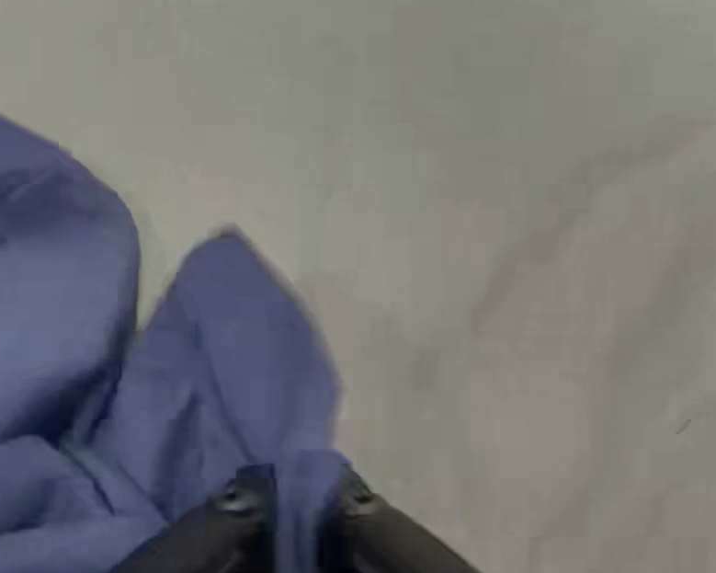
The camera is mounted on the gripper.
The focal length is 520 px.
400 millimetres: is the spot at pixel (675, 194) farther than that from the camera? True or false?
False

Camera-to-spot at pixel (208, 106) range?
Approximately 220 millimetres

Distance of the spot at pixel (559, 319) from the lens?
Approximately 173 millimetres

Tell me the distance from the viewpoint to the spot at pixel (584, 210).
Approximately 192 millimetres

Identify whichever of the spot at pixel (633, 145) and the spot at pixel (583, 17) lies farther from the camera.
The spot at pixel (583, 17)

Camera-to-spot at pixel (528, 281) range?
Approximately 178 millimetres

Measure the spot at pixel (528, 281) to the spot at pixel (559, 319), straight line.
Approximately 17 millimetres

